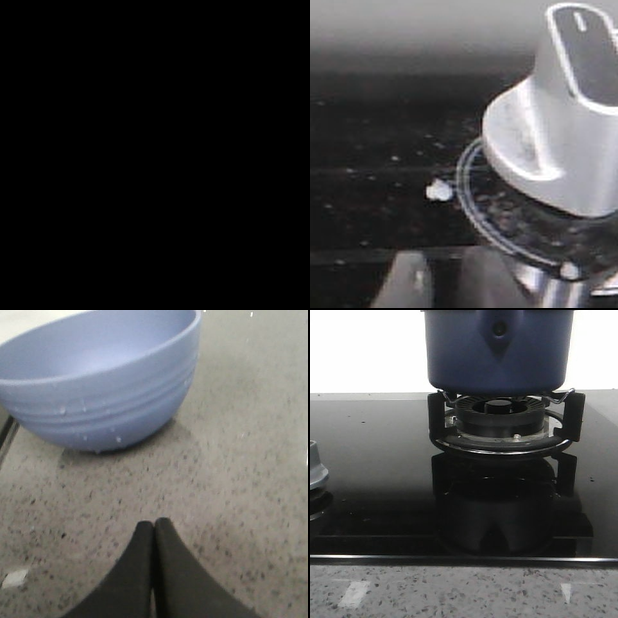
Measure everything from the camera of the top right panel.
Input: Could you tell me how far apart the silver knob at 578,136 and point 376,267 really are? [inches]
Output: ~2.0 inches
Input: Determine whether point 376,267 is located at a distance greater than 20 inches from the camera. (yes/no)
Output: no
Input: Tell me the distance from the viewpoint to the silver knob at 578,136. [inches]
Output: ~6.5 inches
